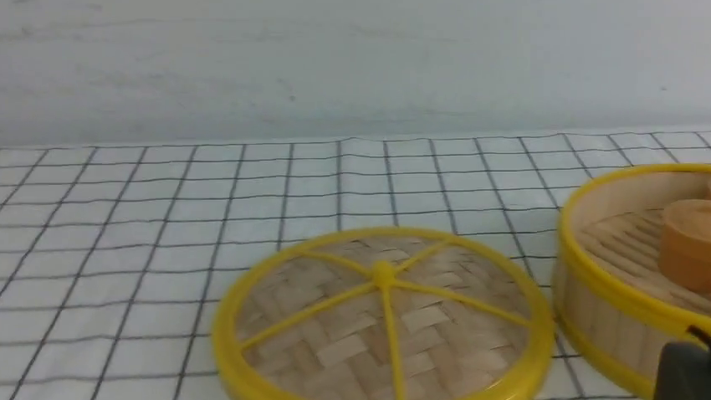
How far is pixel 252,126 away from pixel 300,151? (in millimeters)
60 millimetres or so.
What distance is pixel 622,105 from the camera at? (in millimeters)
796 millimetres, roughly.
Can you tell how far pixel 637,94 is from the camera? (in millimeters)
It's about 790 millimetres away.
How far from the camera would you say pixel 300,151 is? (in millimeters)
It's 779 millimetres away.
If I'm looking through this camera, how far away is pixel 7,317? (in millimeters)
It's roughly 540 millimetres from the lens.
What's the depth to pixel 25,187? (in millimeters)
It's 720 millimetres away.
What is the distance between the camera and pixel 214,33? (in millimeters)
About 747 millimetres.
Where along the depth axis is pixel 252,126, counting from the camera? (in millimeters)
That's 797 millimetres.
